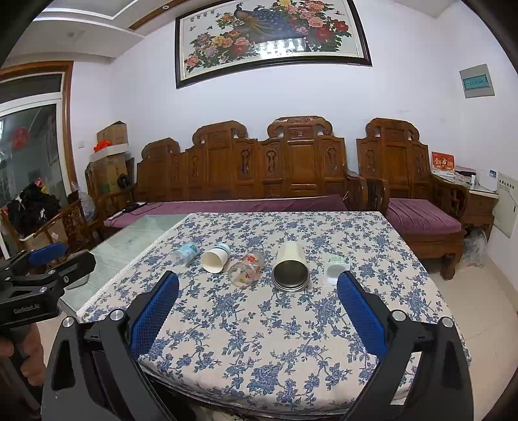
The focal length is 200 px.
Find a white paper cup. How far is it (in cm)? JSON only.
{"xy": [214, 259], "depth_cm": 55.1}
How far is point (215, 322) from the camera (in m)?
0.38
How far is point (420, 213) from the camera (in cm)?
95.1
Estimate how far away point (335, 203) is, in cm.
132.0
